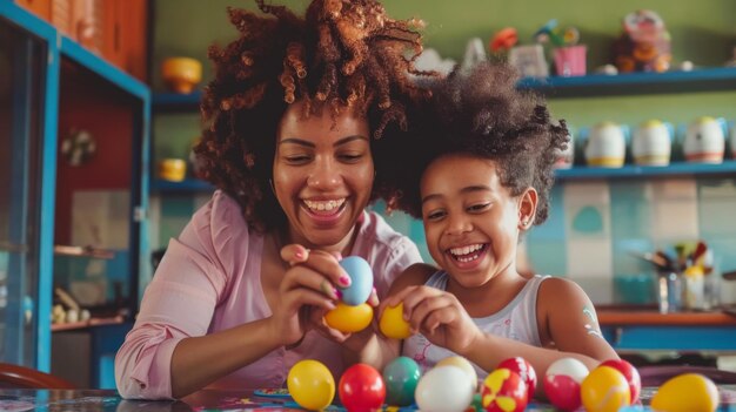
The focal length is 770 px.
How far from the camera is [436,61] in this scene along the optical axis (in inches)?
144

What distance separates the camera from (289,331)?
94 cm

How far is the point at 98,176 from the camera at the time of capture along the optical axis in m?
3.74

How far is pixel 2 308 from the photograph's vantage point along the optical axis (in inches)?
105

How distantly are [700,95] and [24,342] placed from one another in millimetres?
3062

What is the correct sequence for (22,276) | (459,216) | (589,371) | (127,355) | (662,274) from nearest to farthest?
(589,371), (127,355), (459,216), (22,276), (662,274)

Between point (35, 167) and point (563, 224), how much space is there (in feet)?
7.59

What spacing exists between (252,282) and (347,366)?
0.24 metres

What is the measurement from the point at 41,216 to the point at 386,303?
217 cm

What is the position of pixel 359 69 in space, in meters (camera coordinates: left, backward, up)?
(0.01, -1.27, 0.23)

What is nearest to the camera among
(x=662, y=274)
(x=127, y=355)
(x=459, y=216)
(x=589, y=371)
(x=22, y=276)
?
(x=589, y=371)

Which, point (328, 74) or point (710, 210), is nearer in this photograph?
point (328, 74)

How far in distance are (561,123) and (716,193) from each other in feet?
7.92

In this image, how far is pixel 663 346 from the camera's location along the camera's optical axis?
295 centimetres

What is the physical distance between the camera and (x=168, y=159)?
154 inches

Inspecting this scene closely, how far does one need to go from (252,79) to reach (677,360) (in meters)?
2.38

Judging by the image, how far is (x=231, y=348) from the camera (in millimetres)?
993

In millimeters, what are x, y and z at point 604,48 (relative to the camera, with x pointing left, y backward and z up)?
(-1127, -3656, 750)

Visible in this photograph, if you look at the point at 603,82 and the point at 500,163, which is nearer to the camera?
the point at 500,163

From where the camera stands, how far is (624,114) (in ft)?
11.9

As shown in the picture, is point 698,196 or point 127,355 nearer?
point 127,355

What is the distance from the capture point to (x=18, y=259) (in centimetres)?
271

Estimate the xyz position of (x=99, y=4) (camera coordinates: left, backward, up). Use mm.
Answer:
(1209, -3457, 910)
